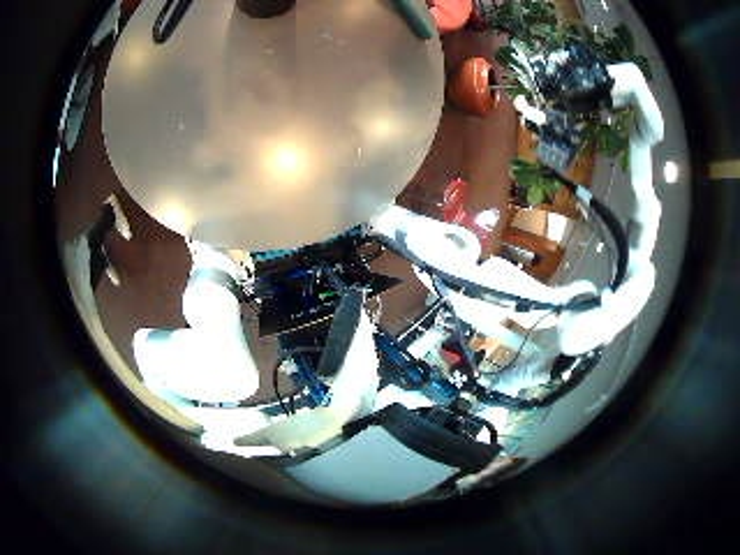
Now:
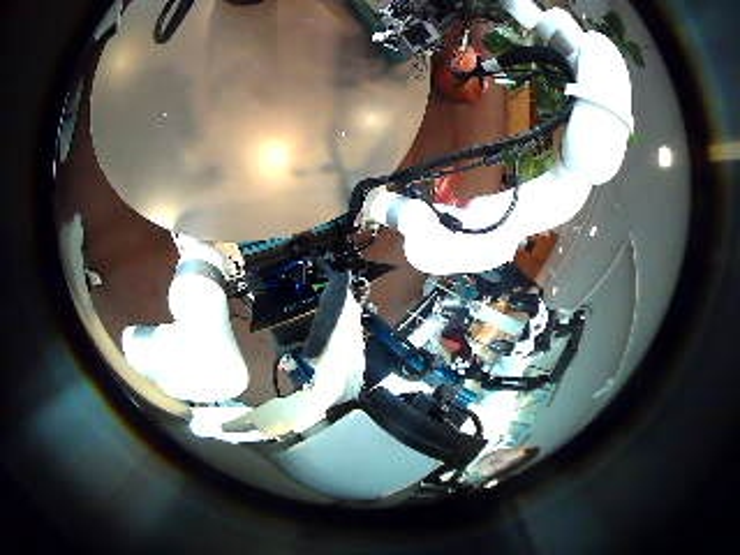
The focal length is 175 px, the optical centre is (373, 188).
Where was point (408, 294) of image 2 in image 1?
[409, 304]
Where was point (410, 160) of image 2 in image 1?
[423, 173]
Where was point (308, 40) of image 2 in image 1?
[329, 50]
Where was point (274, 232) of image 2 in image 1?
[289, 243]
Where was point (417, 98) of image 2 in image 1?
[433, 112]
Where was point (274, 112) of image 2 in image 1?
[293, 122]
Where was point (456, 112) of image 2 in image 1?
[467, 124]
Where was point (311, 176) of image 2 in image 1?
[326, 188]
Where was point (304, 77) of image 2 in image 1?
[324, 88]
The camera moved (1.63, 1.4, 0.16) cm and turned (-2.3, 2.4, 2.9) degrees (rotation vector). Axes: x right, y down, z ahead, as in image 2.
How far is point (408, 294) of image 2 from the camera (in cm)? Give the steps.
Same point in image 1: (409, 304)
Lens distortion: too large to triangulate
Depth ≈ 249.5 cm
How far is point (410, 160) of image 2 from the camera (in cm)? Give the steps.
Same point in image 1: (423, 173)
Lens distortion: small
With the camera's turn undone = (423, 173) rotated by (2.3, -2.4, -2.9) degrees = (414, 164)
Parallax in x = 414 - 410 = 4 px, too small to triangulate
Depth ≈ 173.8 cm
